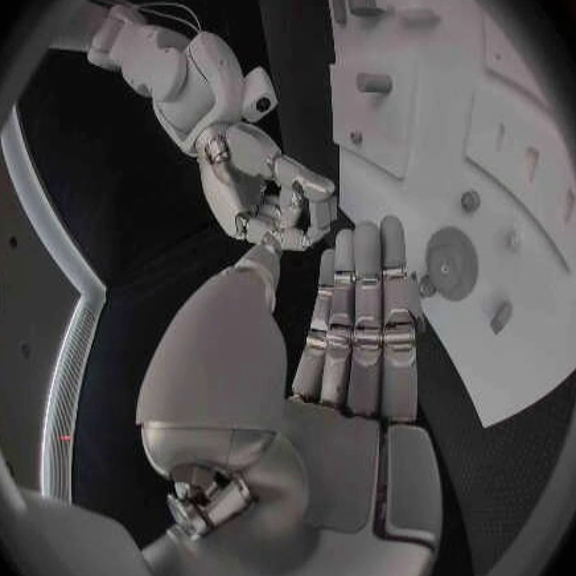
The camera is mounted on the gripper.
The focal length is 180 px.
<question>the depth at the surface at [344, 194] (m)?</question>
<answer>Depth: 0.351m.</answer>
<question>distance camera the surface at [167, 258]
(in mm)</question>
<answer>It's about 1248mm away.</answer>
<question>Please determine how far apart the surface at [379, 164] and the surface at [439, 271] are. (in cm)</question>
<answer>About 13.0cm.</answer>
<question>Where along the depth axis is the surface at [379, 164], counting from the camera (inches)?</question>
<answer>About 7.9in from the camera.</answer>
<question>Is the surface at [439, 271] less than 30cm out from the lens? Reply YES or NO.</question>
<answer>YES.</answer>
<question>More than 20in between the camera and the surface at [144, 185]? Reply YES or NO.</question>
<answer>YES.</answer>
